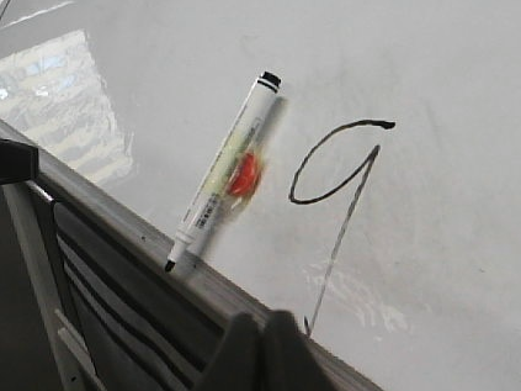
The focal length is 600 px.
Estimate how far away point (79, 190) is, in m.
0.530
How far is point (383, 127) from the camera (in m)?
0.328
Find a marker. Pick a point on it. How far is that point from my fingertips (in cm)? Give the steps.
Where the fingertips would meet: pixel (263, 355), depth ≈ 11.7 cm
Marker: pixel (259, 102), depth ≈ 37.9 cm
Forward = object depth - fingertip depth = 37.9 - 11.7 = 26.2 cm
Right of the fingertips ≈ -0.1 cm
Down from the fingertips ≈ -8.8 cm
Straight-line distance = √(forward² + right² + down²) = √(26.2² + (-0.1)² + (-8.8)²) = 27.6 cm
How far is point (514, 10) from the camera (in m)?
0.295
